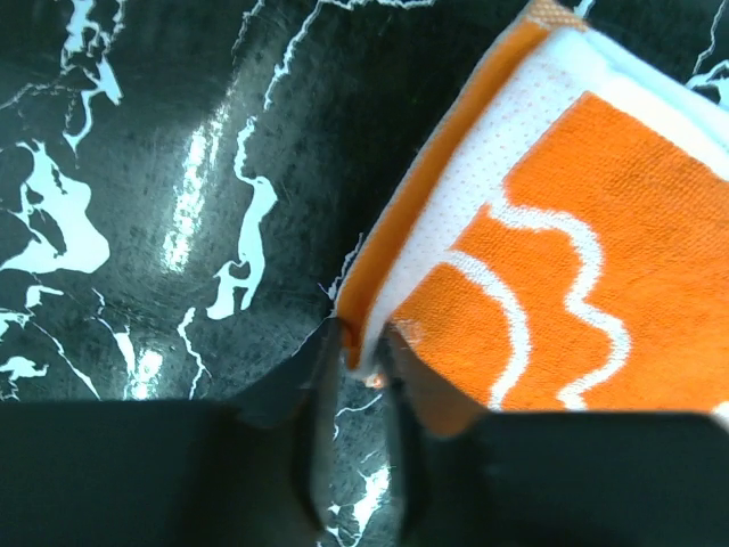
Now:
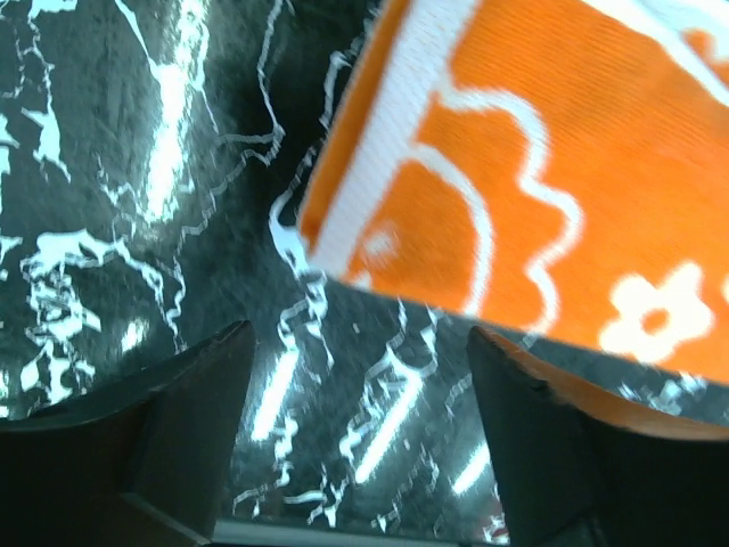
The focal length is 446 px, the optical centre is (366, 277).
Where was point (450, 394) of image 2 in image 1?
out of view
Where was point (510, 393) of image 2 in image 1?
on the gripper
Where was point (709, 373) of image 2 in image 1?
out of view
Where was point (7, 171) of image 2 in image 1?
out of view
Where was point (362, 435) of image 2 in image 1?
out of view
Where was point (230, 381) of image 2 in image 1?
on the gripper
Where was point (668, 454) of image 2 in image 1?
on the gripper
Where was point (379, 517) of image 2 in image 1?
out of view
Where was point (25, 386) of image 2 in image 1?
out of view
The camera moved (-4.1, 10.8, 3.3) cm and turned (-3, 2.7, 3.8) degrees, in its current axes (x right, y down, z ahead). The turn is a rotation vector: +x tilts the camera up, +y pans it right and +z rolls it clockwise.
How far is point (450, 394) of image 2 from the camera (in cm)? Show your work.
Same point in image 1: out of view, so can't triangulate
Depth by eye ~ 21.9 cm
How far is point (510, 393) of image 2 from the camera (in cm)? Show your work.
Same point in image 1: it moves with the camera, so can't triangulate
Depth by eye ~ 10.6 cm
